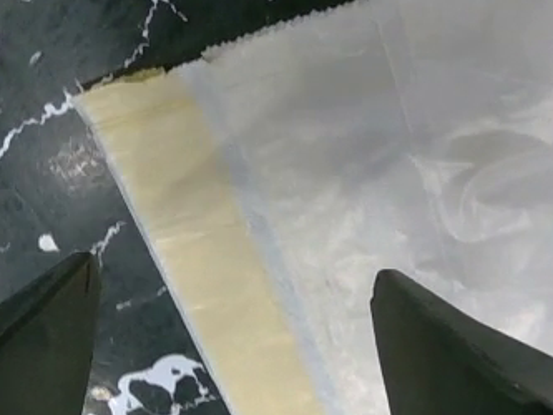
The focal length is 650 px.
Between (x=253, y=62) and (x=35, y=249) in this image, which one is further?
(x=35, y=249)

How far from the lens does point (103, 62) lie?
15.5cm

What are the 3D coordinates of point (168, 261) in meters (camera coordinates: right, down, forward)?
(-0.031, 0.015, 0.182)

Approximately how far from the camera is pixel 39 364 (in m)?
0.105

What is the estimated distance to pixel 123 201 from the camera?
173 mm

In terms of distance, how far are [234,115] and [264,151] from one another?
0.012 m

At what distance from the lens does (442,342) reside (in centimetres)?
10.0

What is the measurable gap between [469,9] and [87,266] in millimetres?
105

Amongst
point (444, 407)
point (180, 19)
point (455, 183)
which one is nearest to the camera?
point (444, 407)

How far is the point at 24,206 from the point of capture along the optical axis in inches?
6.84

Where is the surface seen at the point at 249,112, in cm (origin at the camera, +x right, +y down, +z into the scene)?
(-0.7, -2.4, 16.1)

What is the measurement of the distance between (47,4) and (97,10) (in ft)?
0.039

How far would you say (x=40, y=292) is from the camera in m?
0.120

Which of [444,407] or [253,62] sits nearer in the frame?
[444,407]

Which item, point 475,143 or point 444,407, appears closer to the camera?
point 444,407

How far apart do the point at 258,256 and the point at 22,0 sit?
8.9 centimetres

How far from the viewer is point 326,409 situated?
0.208 m

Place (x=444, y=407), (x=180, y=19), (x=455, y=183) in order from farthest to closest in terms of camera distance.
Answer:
(x=455, y=183) → (x=180, y=19) → (x=444, y=407)

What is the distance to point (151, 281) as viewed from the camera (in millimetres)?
185

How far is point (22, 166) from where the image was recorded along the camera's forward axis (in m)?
0.168

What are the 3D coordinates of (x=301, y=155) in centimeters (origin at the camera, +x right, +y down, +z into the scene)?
(0.6, -1.3, 16.7)

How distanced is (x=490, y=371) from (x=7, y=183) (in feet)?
0.437
